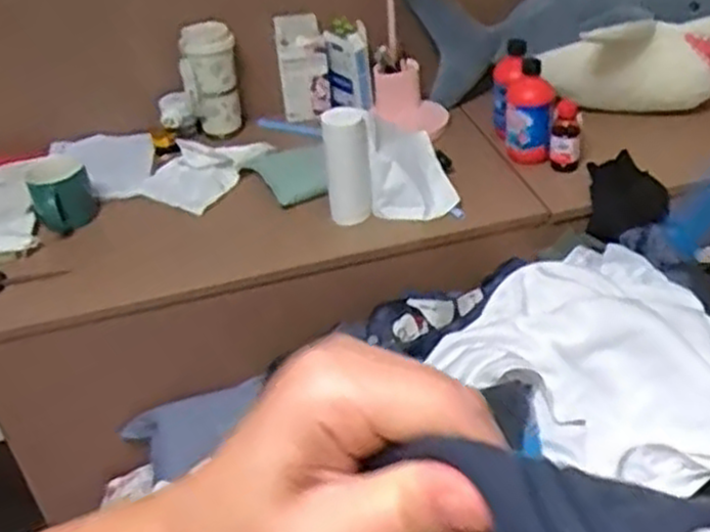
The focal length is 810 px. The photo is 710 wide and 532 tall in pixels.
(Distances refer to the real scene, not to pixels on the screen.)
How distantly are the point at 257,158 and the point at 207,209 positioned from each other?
4.51 inches

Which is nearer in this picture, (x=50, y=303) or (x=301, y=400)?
(x=301, y=400)

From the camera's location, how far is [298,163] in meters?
1.221

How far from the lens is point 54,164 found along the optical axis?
117.2cm

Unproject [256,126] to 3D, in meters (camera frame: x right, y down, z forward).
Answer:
(-0.171, -0.242, 1.416)

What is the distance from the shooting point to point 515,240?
1156 millimetres

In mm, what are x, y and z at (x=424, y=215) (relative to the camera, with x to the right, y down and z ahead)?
(100, -73, 1165)

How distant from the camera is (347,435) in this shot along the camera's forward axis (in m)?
0.223

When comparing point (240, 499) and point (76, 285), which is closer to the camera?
point (240, 499)

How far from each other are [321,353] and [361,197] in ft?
3.076

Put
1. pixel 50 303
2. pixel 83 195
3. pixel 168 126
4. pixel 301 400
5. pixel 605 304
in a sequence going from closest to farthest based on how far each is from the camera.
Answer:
pixel 301 400
pixel 605 304
pixel 50 303
pixel 83 195
pixel 168 126

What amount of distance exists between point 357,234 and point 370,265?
0.161 ft

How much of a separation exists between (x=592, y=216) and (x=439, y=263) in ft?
0.781

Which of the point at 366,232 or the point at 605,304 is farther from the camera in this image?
the point at 366,232

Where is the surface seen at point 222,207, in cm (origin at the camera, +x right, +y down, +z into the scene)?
(-19.9, -8.9, 123.6)

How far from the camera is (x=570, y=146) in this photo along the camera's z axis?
1.214 m

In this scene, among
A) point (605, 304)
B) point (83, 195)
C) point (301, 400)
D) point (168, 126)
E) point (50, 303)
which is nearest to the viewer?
point (301, 400)

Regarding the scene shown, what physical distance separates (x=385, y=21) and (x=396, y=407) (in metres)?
1.210

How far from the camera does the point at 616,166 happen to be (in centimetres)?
118.8

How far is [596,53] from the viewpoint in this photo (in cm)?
128.4

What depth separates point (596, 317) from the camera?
0.928 metres

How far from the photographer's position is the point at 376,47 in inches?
53.45

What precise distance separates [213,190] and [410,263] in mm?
331
